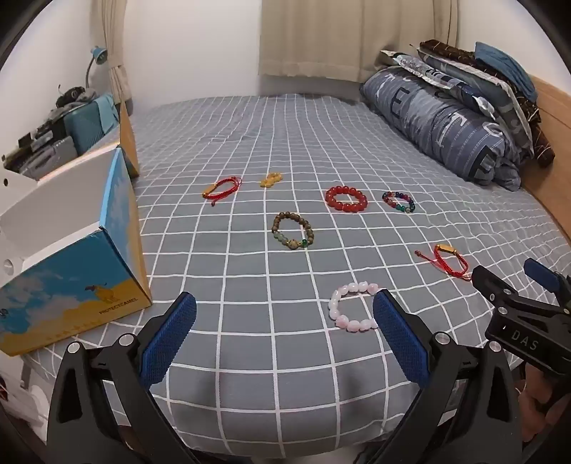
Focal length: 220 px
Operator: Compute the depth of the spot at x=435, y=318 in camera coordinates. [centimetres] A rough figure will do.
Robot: 19 centimetres.
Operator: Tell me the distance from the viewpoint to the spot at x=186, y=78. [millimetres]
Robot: 941 millimetres.
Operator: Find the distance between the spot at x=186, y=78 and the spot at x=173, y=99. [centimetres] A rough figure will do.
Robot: 16 centimetres.
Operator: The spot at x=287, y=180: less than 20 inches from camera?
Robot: Yes.
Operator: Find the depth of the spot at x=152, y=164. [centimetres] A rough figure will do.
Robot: 51 centimetres.
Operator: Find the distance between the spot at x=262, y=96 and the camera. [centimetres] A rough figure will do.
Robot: 105 centimetres.
